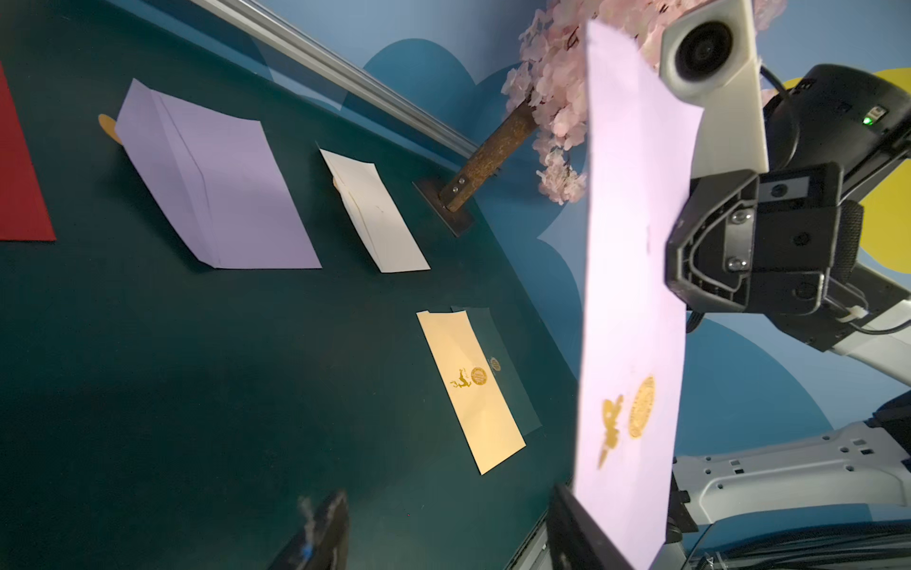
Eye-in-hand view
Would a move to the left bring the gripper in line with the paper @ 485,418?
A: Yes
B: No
B
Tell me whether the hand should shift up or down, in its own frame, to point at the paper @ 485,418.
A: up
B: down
B
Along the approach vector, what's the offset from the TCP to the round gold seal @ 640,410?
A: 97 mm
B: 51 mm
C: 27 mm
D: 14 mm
C
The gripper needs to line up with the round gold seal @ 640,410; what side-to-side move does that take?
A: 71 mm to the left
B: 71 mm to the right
B
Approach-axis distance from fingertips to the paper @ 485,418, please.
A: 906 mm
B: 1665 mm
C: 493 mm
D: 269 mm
D
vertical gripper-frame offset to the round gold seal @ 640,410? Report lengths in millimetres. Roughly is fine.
4 mm up
